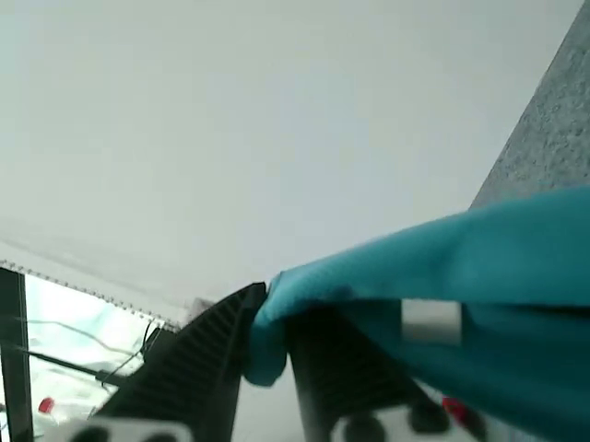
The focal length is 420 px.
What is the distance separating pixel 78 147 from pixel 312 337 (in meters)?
0.494

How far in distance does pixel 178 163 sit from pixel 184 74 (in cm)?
10.2

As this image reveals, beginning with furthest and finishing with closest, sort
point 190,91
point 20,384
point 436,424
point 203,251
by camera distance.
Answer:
point 20,384 → point 203,251 → point 190,91 → point 436,424

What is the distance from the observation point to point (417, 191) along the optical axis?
460 millimetres

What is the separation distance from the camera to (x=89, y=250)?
0.565m

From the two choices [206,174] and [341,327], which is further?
[206,174]

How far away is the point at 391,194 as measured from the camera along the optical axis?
46.5 cm

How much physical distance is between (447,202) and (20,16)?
50.8 centimetres

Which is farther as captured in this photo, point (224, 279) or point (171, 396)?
point (224, 279)

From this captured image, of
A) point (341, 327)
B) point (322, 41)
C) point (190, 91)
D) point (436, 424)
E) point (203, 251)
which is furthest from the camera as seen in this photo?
point (203, 251)

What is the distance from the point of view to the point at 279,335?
11.8 centimetres

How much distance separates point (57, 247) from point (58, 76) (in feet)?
0.745

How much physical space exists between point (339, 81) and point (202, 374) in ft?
1.257

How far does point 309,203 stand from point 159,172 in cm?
18.6

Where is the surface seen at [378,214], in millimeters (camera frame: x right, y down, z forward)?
(97, -9, 476)

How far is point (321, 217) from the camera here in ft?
1.599

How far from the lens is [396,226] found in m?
0.479

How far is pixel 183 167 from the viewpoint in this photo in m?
0.495

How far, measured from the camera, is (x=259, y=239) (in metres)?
0.513

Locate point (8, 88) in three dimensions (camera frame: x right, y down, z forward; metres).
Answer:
(-0.333, -0.156, 0.485)

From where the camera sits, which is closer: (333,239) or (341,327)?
(341,327)

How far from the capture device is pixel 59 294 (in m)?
0.811

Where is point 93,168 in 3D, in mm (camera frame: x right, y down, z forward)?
(-247, -66, 515)
